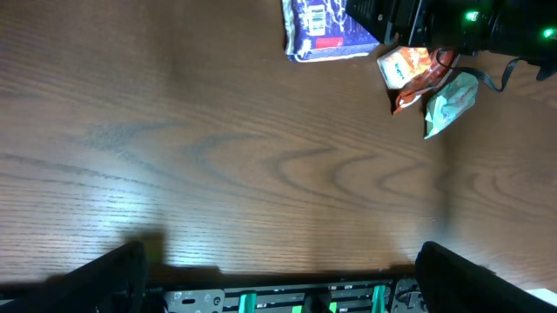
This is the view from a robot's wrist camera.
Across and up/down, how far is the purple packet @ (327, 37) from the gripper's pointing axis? right by 2 in, up by 2 in
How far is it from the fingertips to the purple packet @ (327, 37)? 12 in
